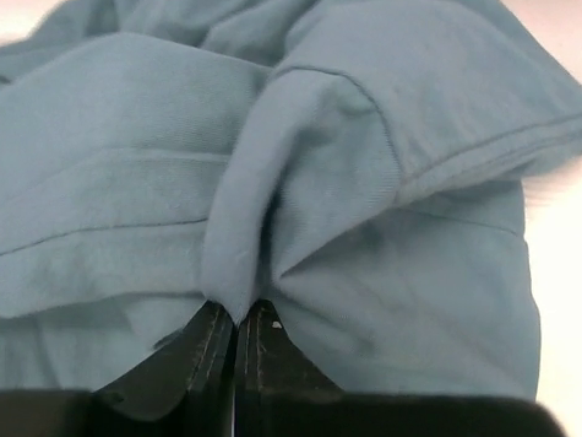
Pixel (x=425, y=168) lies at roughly 0.152 metres from the camera.
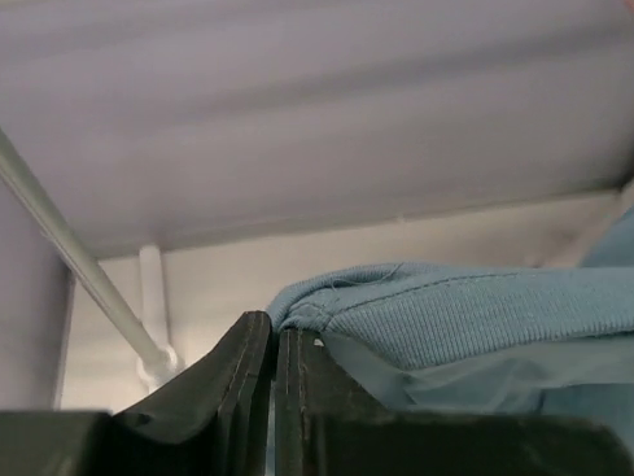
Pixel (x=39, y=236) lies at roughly 0.727 metres from the camera.
